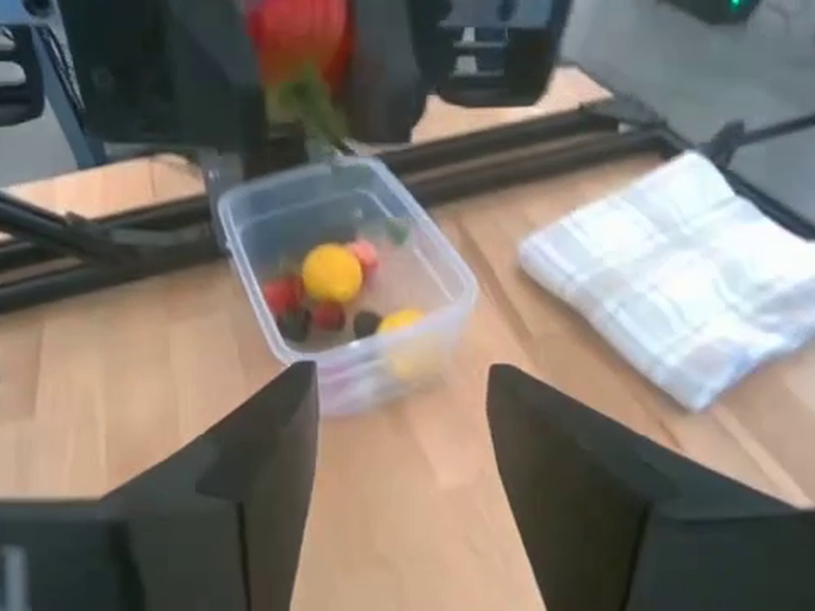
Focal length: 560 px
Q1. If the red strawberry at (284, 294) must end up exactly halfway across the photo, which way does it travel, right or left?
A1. right

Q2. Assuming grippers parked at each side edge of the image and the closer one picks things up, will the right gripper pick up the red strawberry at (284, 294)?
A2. no

